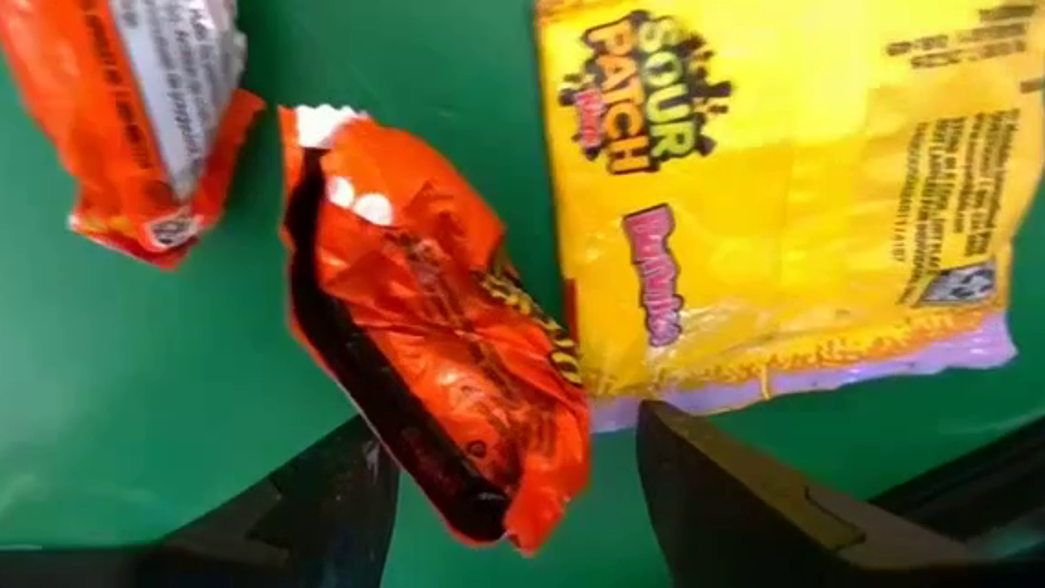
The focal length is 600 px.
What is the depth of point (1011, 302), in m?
0.109
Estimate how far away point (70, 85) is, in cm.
7.3
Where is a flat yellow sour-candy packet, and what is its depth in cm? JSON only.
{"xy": [783, 184], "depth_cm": 9.2}
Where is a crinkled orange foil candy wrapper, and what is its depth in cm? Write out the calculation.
Location: (439, 375)
Endpoints: (340, 384), (505, 253)
Span in pixels = √((505 - 340)² + (384 - 253)²) = 211 px
Real span ≈ 3.1 cm
Depth = focal length × real span / span in pixels = 600 × 3.1 / 211 = 8.8 cm
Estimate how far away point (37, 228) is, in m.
0.100
